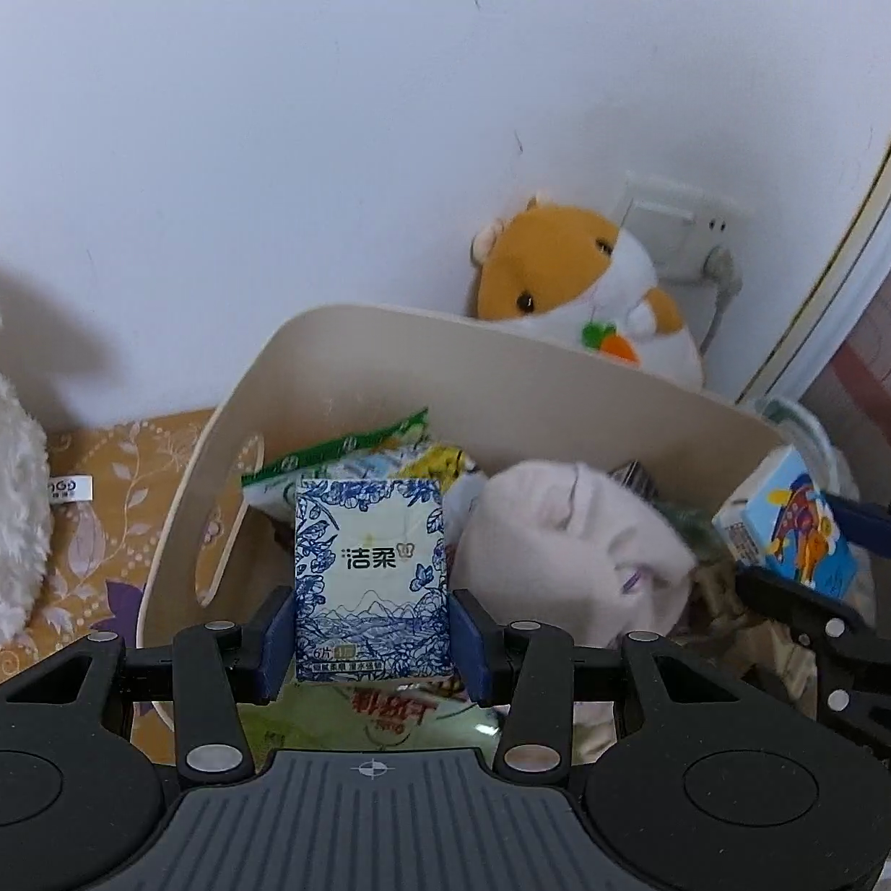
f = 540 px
In the comparison between the beige bin and the blue-and-white patterned tissue pack, the closer to the camera is the blue-and-white patterned tissue pack.
Between the blue-and-white patterned tissue pack near (x=369, y=539) and the beige bin near (x=337, y=370), the distance is 15cm.
The real width of the blue-and-white patterned tissue pack is roughly 4cm.
